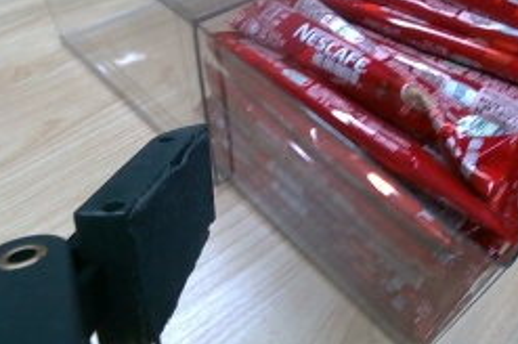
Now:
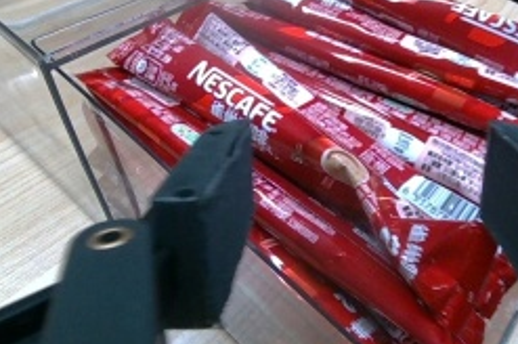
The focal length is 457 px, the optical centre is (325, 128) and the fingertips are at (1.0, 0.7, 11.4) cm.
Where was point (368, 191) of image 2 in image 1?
[438, 112]
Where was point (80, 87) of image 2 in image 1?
[210, 42]
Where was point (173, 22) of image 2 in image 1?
out of view
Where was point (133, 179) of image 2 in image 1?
[238, 120]
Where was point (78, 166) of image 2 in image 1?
[185, 118]
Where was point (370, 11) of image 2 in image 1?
out of view
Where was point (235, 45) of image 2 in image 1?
[327, 15]
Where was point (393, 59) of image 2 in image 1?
[452, 29]
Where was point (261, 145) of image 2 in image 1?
[352, 84]
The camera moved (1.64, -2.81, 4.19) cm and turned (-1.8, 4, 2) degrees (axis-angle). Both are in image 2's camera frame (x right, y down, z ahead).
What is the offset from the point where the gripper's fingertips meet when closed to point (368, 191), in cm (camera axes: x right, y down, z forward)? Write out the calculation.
In image 1: (438, 112)
Lens distortion: small
With the camera's turn undone = (438, 112) rotated by (1.8, -4, -2) degrees = (404, 95)
Shift in y = 95 - 191 = -96 px
Pixels from centre = 95 - 128 = -33 px
Depth = (focal length * move down - pixels from centre * move ahead) / shift = (457 * (-2.81) - (-33) * 4.19) / (-96) = (-1284.17 - (-138.27)) / (-96) = -1145.9 / (-96) = 11.9 cm
Right of the camera = (x - centre x) * depth / focal length = (368 - 325) * 11.9 / 457 = 1.1 cm
Down from the camera = (y - centre y) * depth / focal length = (191 - 128) * 11.9 / 457 = 1.6 cm
From the fingertips = (right, down, depth) - fingertips = (1.1, 1.6, 11.9) - (1.0, 0.7, 11.4) = (0.1, 0.9, 0.5) cm
Between the fingers? maybe
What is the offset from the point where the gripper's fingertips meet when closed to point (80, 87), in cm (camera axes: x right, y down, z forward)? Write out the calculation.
In image 1: (210, 42)
Lens distortion: small
With the camera's turn undone = (210, 42) rotated by (1.8, -4, -2) degrees = (171, 30)
Shift in x = 171 - 80 = 91 px
Pixels from centre = 171 - 325 = -154 px
Depth = (focal length * move right - pixels from centre * move ahead) / shift = (457 * 1.64 - (-154) * 4.19) / 91 = (749.48 - (-645.26)) / 91 = 1394.74 / 91 = 15.3 cm
Right of the camera = (x - centre x) * depth / focal length = (80 - 325) * 15.3 / 457 = -8.2 cm
Down from the camera = (y - centre y) * depth / focal length = (87 - 128) * 15.3 / 457 = -1.4 cm
From the fingertips = (right, down, depth) - fingertips = (-8.2, -1.4, 15.3) - (1.0, 0.7, 11.4) = (-9.2, -2.1, 3.9) cm
Between the fingers? no
